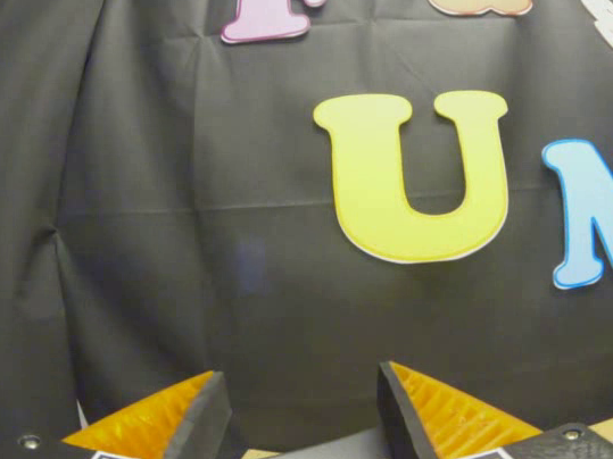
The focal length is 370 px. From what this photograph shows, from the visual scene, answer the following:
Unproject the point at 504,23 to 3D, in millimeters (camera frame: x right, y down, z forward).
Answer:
(447, -510, 594)

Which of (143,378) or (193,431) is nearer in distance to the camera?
(193,431)

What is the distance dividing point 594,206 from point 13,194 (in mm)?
1135

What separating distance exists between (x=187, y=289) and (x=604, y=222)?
833 mm

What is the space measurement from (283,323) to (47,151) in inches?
24.24

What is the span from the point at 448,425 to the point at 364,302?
50.1 cm

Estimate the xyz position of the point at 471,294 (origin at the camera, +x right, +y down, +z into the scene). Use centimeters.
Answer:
(29.0, 13.5, 58.5)

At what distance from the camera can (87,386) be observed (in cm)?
63.6

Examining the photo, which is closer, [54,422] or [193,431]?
[193,431]

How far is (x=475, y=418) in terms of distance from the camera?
0.105 m

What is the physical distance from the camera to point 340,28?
0.643 meters

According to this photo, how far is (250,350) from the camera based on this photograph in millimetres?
617

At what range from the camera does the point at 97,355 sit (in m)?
0.636

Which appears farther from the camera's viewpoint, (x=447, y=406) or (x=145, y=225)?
(x=145, y=225)

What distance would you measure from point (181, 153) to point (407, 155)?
0.419 meters

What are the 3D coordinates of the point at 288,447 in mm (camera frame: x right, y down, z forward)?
(-35, 505, 614)

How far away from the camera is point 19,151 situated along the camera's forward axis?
0.534m

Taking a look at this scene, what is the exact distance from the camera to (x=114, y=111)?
652 millimetres

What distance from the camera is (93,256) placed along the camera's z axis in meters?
0.639

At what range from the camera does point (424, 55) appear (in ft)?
2.028

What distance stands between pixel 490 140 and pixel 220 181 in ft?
1.643
